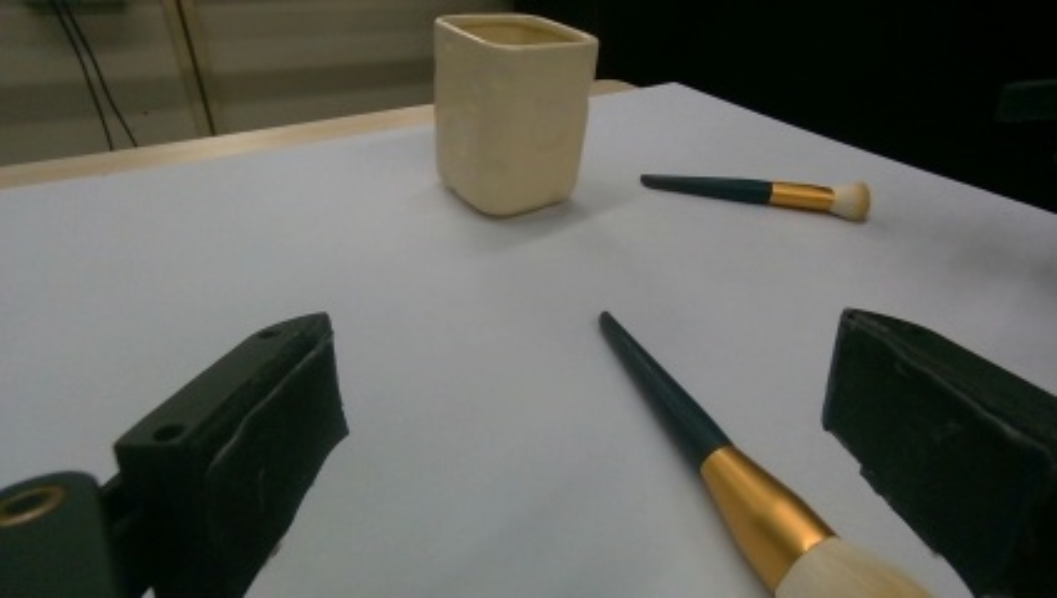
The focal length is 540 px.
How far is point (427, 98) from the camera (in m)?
1.73
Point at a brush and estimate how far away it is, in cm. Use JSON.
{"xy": [808, 566], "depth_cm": 16.1}
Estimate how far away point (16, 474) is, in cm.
18.6
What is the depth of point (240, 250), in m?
0.30
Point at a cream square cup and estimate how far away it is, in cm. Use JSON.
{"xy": [514, 58], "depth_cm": 29.3}
